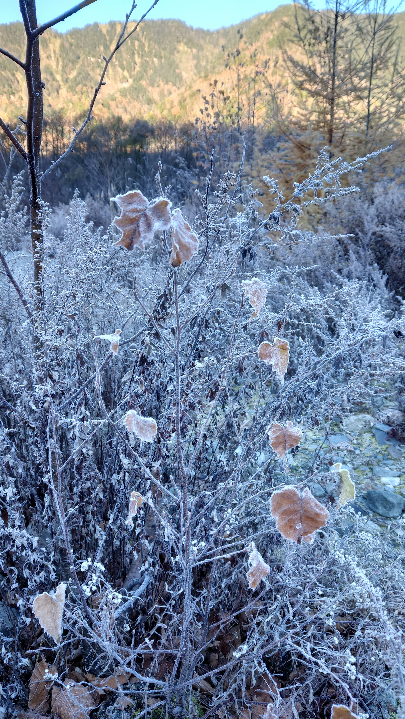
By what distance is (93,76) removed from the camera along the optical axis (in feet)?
81.3

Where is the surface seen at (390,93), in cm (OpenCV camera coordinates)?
(344, -486, 689)

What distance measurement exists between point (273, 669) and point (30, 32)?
6.99ft

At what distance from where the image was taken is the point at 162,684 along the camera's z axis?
1.12 meters

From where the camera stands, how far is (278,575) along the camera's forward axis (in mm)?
1148

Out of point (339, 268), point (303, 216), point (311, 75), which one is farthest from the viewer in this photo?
point (311, 75)

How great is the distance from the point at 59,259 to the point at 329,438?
6.89 feet

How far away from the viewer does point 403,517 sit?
1529mm

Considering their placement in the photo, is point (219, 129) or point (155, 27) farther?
point (155, 27)

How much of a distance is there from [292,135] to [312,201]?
6711mm

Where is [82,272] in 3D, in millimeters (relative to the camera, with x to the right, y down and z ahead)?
(-450, -327, 1411)

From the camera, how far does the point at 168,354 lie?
1.38 meters

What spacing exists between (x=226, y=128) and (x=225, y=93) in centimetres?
217

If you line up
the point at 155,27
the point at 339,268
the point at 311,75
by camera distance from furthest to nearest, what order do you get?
1. the point at 155,27
2. the point at 311,75
3. the point at 339,268

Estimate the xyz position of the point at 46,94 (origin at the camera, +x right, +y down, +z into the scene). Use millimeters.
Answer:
(-9229, -15658, 22250)

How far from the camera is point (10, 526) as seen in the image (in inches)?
45.9

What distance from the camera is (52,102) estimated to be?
71.6 ft

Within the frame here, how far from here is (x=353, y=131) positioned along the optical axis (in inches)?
274

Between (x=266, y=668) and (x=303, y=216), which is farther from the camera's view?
(x=303, y=216)

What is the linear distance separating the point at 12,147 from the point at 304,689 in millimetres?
2263

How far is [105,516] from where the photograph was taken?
162 cm

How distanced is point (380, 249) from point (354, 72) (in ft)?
15.8

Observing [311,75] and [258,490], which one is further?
[311,75]
